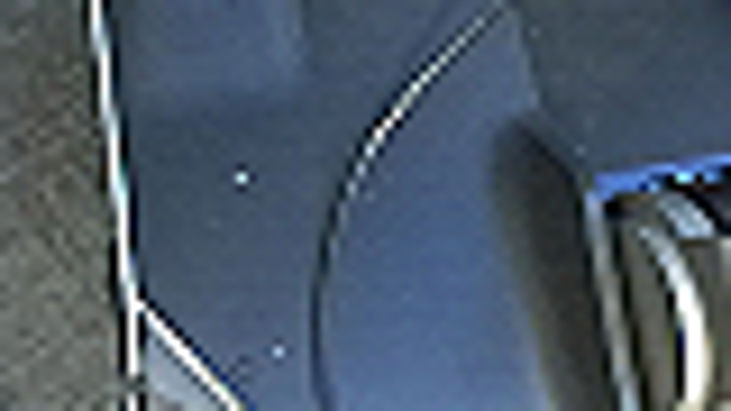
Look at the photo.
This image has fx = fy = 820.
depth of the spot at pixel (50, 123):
69 cm.
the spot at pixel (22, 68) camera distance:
69 cm.
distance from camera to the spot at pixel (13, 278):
67 cm.
